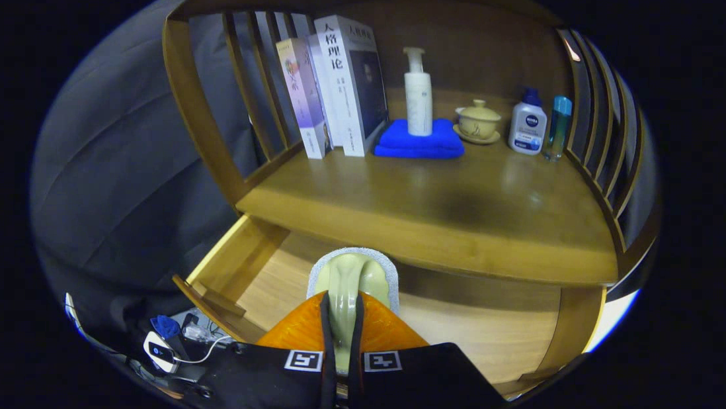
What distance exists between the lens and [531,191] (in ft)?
0.723

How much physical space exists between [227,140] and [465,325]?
93.8cm

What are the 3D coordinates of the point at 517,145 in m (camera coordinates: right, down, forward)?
(0.271, -0.118, 0.293)

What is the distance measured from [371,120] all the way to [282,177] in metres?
0.179

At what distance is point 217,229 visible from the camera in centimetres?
77.4

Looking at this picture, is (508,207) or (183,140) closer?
(508,207)

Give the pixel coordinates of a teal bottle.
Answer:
[557, 126]

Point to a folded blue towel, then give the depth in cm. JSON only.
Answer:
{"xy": [420, 141], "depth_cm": 30.6}

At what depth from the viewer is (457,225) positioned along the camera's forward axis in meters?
0.198

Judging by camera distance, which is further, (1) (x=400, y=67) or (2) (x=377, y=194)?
(1) (x=400, y=67)

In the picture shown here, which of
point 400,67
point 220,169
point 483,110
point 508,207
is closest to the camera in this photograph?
point 508,207

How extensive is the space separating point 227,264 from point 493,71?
1.922ft

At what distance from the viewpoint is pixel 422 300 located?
0.239 meters

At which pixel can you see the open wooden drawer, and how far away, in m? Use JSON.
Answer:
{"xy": [230, 262], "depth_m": 0.246}

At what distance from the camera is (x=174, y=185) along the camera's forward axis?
57.0 cm

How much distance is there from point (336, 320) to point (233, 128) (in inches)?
34.16

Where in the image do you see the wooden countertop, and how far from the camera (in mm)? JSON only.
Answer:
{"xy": [435, 212], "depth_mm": 217}

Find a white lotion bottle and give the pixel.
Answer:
(528, 124)

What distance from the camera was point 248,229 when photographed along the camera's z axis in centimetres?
27.5

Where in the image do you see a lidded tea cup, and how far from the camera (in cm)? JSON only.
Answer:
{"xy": [478, 122], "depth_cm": 29.5}

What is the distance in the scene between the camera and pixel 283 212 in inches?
9.81

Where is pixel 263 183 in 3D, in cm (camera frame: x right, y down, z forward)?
(-15.3, -3.8, 31.0)

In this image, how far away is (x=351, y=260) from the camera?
15.0cm
